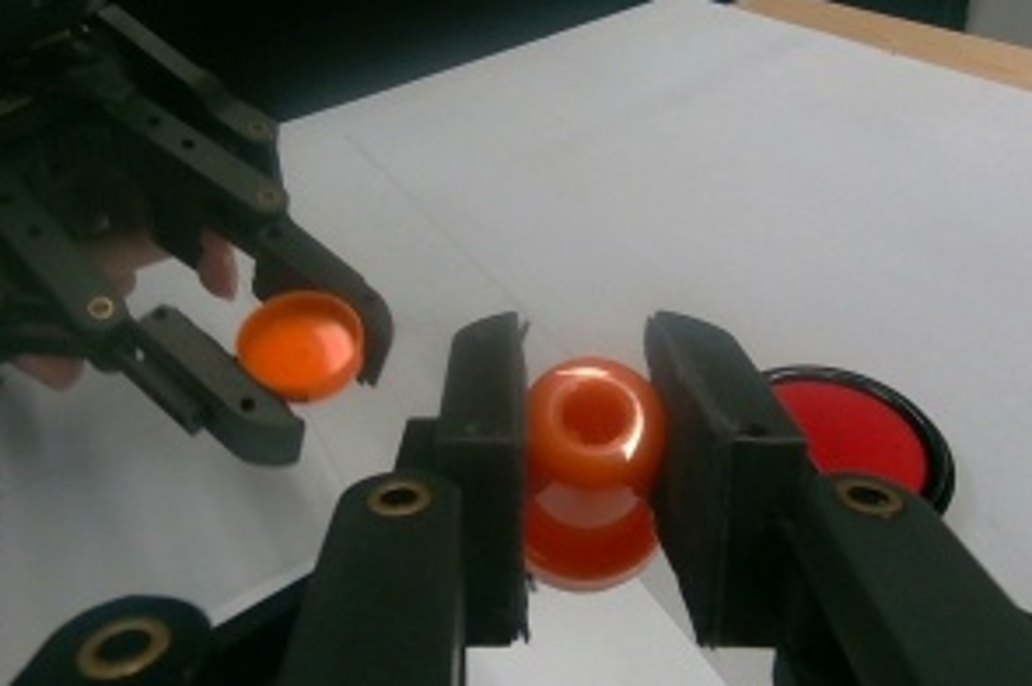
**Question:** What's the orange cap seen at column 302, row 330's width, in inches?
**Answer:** 1.0 inches

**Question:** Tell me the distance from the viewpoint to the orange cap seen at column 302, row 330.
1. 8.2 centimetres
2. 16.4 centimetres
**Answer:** 2. 16.4 centimetres

